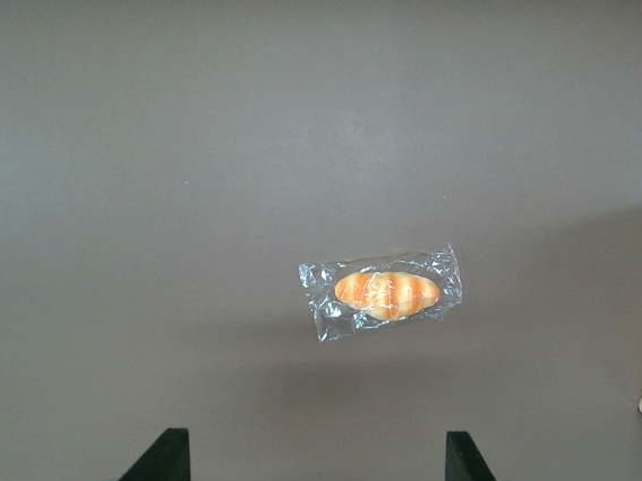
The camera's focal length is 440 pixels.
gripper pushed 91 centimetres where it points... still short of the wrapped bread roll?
no
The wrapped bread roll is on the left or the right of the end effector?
right
